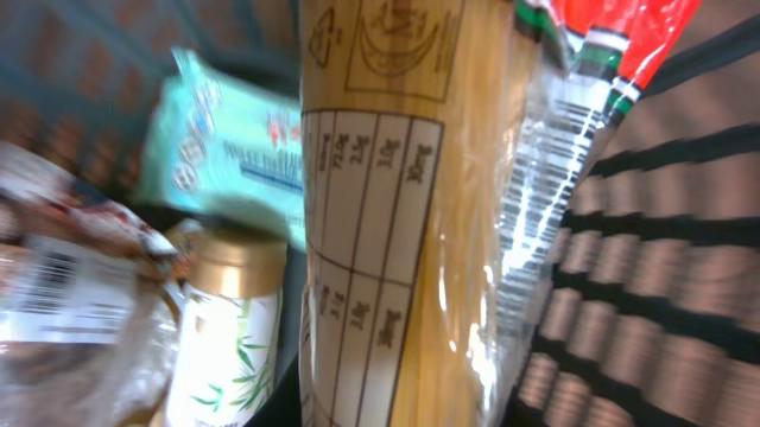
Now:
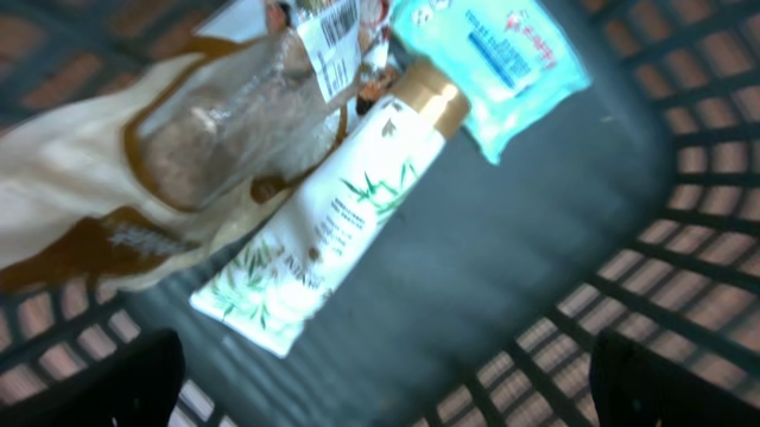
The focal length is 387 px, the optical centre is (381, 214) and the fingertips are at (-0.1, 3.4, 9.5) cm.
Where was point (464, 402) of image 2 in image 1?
out of view
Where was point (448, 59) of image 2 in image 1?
[238, 203]
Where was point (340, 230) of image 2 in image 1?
out of view
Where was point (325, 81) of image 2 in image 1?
[91, 332]
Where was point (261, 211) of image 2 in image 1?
out of view
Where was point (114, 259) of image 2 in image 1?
out of view
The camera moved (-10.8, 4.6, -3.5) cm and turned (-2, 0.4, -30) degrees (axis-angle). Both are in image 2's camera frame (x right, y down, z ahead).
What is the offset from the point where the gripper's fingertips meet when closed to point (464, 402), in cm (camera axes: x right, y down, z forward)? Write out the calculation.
In image 1: out of view, so can't triangulate
Depth by eye ≈ 26.0 cm
Right of the camera = (x − centre x) × depth / focal length = (464 − 381) × 26.0 / 387 = 5.6 cm
Down from the camera = (y − centre y) × depth / focal length = (402 − 214) × 26.0 / 387 = 12.6 cm
Offset = (right, down, depth) − fingertips = (5.6, 12.6, 26.0) − (-0.1, 3.4, 9.5) = (5.7, 9.2, 16.5) cm
Would closing now pinch that exact spot? no
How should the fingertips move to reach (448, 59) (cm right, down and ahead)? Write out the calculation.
In image 1: (238, 203)
Lens distortion: small
Corrected for the turn = (238, 203) rotated by (2, -0.4, 30) degrees = (263, 119)
Disparity in x = 263 − 448 = -185 px
Pixels from centre = 263 − 381 = -118 px
Depth = (focal length × move right − pixels from centre × move ahead) / disparity = (387 × (-10.8) − (-118) × (-3.5)) / (-185) = (-4179.6 − 413) / (-185) = -4592.6 / (-185) = 24.8 cm
Right of the camera = (x − centre x) × depth / focal length = (448 − 381) × 24.8 / 387 = 4.3 cm
Down from the camera = (y − centre y) × depth / focal length = (59 − 214) × 24.8 / 387 = -9.9 cm
Offset = (right, down, depth) − fingertips = (4.3, -9.9, 24.8) − (-0.1, 3.4, 9.5) = (4.4, -13.3, 15.3) cm
Would closing now pinch that exact spot? no
